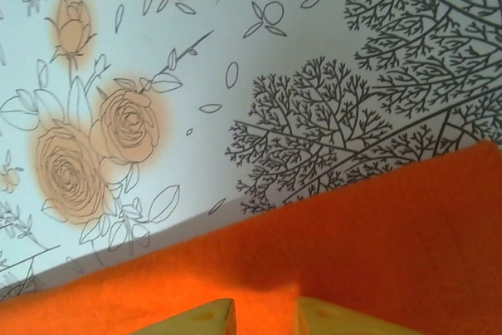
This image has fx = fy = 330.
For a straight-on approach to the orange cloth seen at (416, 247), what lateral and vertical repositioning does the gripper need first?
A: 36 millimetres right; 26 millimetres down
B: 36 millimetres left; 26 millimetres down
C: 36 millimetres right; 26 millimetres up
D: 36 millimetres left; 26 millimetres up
C
